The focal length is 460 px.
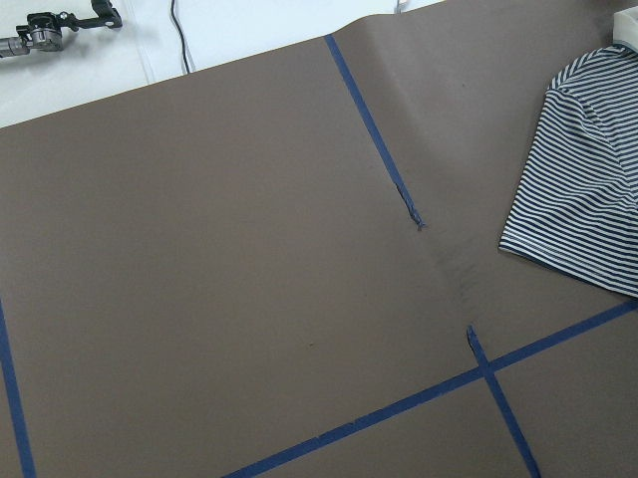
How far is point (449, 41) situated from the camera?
543mm

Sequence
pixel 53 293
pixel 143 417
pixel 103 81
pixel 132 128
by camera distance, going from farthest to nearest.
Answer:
1. pixel 103 81
2. pixel 132 128
3. pixel 53 293
4. pixel 143 417

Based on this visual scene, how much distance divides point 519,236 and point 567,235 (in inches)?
2.11

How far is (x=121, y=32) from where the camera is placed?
637 millimetres

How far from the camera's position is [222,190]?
0.471m

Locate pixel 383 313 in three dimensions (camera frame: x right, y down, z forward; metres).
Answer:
(0.061, 0.068, 0.443)

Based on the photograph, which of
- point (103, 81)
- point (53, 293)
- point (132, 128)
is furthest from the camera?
point (103, 81)

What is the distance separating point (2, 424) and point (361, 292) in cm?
33.5

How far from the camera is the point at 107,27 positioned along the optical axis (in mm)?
637

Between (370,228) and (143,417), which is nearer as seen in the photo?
(143,417)

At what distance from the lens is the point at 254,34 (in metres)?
0.654

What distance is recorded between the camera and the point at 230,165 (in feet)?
1.575

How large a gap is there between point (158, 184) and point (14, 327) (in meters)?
0.184

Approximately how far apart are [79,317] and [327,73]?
35.9cm

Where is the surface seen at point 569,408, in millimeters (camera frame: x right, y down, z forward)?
(230, 154, 426)

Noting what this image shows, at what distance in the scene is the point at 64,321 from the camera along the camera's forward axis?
0.424 metres

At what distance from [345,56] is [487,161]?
0.199 m

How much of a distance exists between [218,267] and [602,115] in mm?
457

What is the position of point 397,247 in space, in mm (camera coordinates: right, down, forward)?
(78, 6, 463)

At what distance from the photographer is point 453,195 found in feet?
1.588

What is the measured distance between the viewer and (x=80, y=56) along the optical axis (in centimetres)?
62.3

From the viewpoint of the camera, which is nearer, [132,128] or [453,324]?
[453,324]

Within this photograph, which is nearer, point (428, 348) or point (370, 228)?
point (428, 348)
